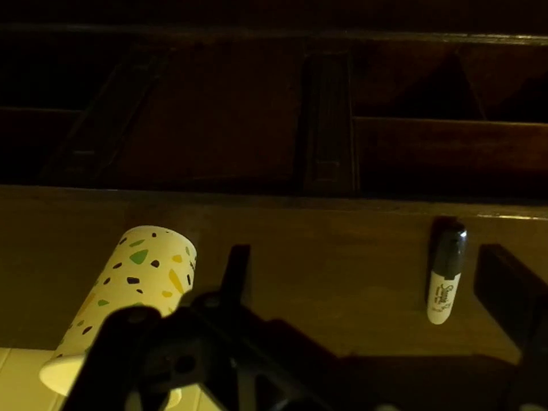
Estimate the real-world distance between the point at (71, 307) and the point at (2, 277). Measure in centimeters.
6.7cm
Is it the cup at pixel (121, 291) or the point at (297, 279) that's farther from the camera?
The point at (297, 279)
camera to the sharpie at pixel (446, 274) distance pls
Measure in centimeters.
30.6cm
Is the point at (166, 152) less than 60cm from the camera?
Yes
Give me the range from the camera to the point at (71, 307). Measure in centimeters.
42.7cm
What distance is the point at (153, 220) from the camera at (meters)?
0.314m
